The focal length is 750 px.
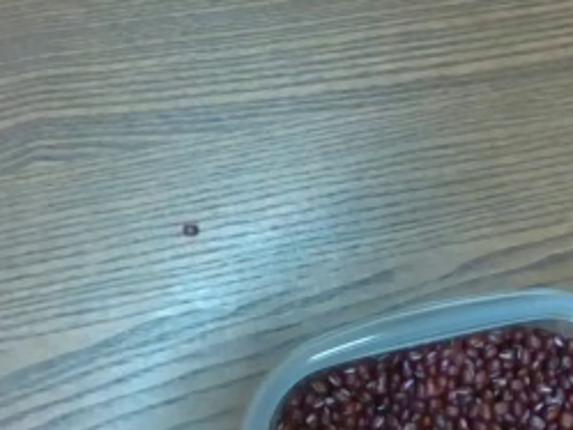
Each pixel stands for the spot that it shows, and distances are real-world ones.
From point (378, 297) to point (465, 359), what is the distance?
5.3 centimetres

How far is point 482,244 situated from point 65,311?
0.193 metres

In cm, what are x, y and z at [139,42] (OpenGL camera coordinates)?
(-6.9, 8.1, -35.9)

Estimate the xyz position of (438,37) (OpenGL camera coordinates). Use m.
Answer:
(0.075, 0.087, -0.363)

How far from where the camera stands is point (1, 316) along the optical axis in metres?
0.337

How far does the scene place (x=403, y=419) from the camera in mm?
309

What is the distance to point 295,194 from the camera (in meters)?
0.349

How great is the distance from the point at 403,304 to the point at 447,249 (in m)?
0.033

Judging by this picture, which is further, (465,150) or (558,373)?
(465,150)

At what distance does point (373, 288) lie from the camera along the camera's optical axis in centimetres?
34.3

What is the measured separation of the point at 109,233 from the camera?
344mm

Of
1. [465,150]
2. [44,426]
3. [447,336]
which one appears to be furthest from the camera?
[465,150]

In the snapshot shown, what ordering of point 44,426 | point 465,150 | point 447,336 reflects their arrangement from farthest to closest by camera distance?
point 465,150 → point 44,426 → point 447,336

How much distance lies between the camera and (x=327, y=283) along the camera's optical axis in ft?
1.124

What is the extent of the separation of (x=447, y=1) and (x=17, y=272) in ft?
0.789

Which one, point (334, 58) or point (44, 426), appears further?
point (334, 58)

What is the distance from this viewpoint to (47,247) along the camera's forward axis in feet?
1.123

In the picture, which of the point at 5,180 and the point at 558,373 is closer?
the point at 558,373

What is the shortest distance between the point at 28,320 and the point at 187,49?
0.144 m

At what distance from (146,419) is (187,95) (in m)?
0.149

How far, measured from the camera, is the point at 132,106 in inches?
13.93

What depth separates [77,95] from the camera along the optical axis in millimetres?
354

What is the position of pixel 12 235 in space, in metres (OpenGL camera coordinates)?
(-0.122, -0.009, -0.343)
